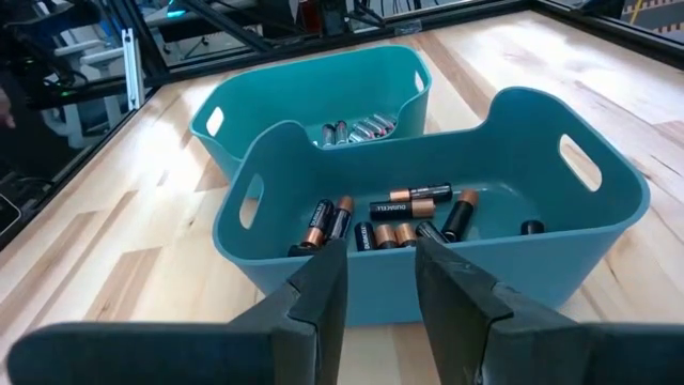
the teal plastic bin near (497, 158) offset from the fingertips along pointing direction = 16.5 centimetres
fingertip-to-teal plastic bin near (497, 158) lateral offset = right: 10.7 centimetres
